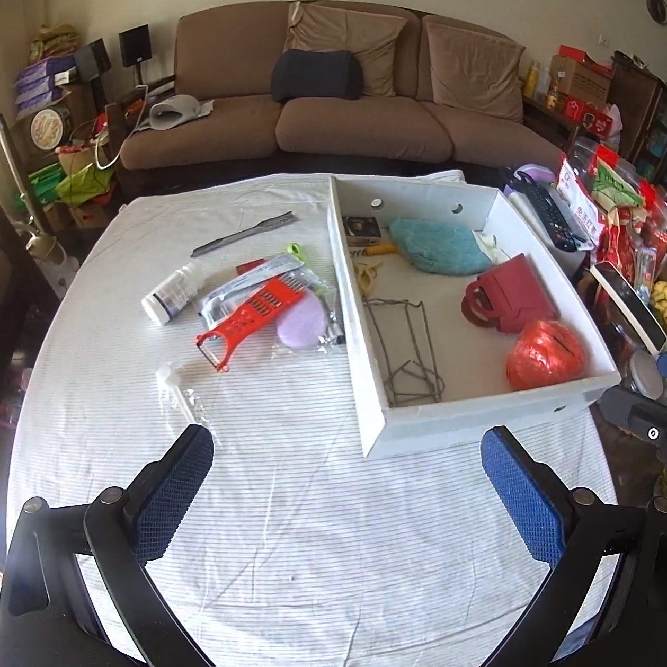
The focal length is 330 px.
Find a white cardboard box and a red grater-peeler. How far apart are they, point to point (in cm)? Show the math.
White cardboard box: pixel (479, 400), depth ≈ 25.9 cm
Red grater-peeler: pixel (282, 290), depth ≈ 41.0 cm
Offset in the image plane ≈ 22.5 cm
Depth offset = 41.0 − 25.9 = 15.1 cm
Distance = √(offset in the image plane² + depth offset²) = √(22.5² + 15.1²) = 27.1 cm
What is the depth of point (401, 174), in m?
1.103
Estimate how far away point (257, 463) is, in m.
0.316
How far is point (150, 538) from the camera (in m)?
0.059
